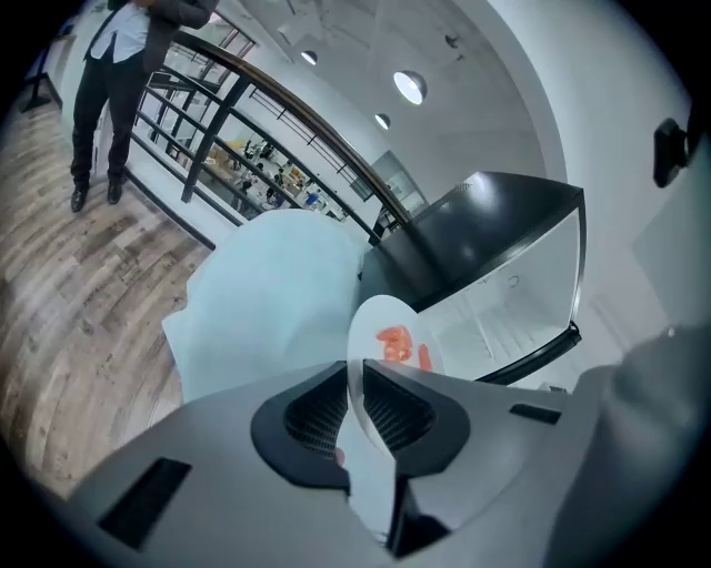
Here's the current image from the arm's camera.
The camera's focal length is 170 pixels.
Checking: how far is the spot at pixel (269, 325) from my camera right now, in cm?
Approx. 21.8 centimeters.
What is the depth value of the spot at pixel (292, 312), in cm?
Approx. 26.2 centimeters.
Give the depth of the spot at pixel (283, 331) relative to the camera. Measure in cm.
Approx. 23.1 centimeters.
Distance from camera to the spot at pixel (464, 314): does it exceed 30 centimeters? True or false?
True.
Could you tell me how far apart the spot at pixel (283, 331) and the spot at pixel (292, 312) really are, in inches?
Approx. 1.5 inches.
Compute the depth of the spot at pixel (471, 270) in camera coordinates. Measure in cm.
Approx. 22.0 centimeters.
